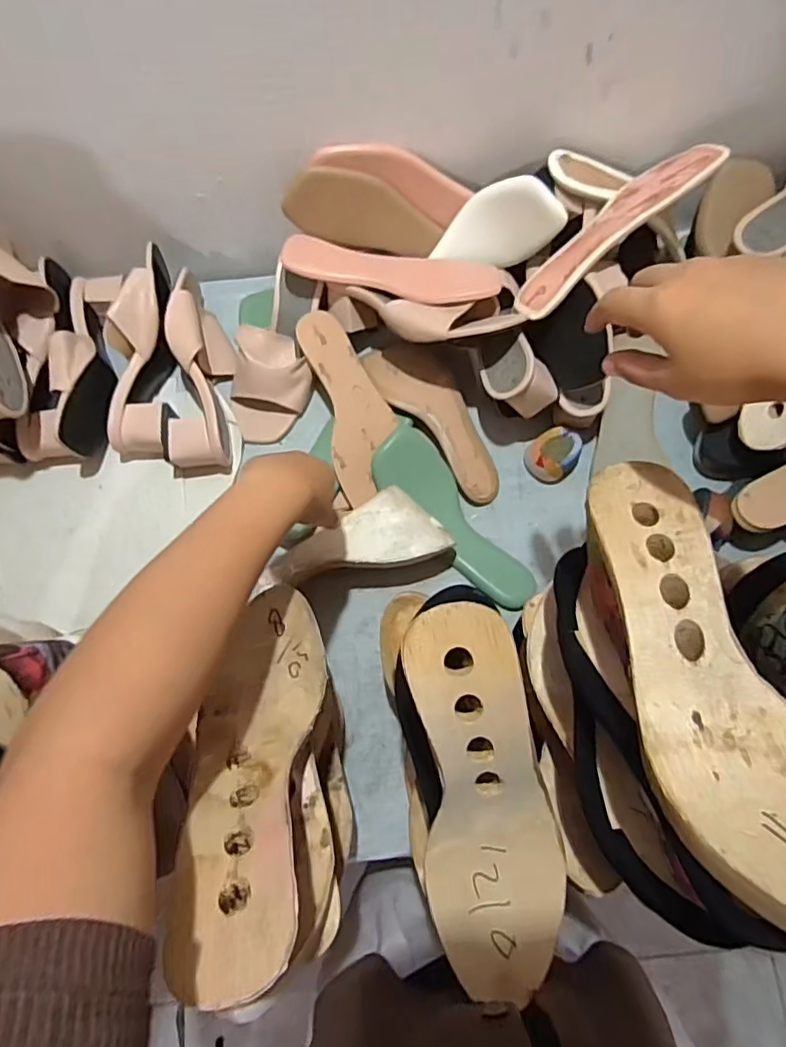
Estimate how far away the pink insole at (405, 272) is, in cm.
63.7
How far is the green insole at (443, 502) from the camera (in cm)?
62.3
